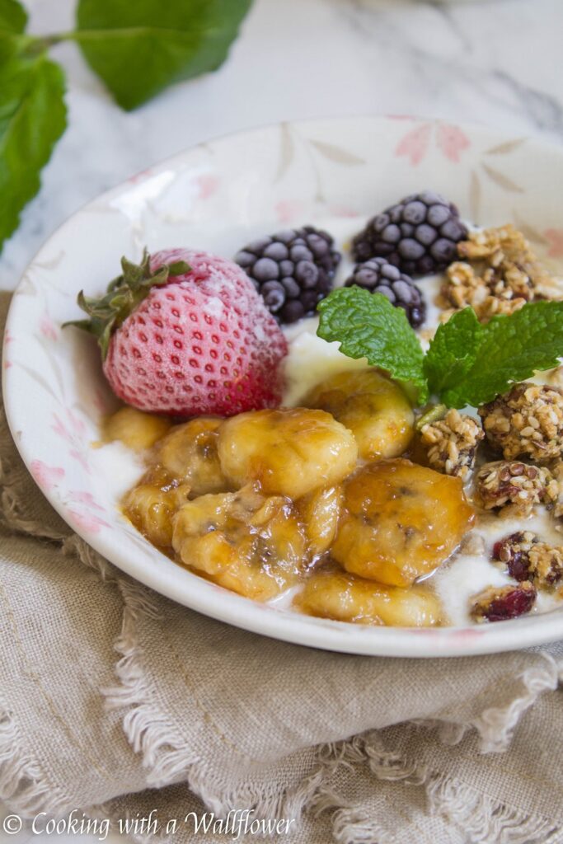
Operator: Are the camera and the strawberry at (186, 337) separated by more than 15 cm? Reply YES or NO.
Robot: YES.
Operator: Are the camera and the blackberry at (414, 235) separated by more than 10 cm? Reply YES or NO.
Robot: YES.
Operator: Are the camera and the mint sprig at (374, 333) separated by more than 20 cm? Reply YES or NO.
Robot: YES.
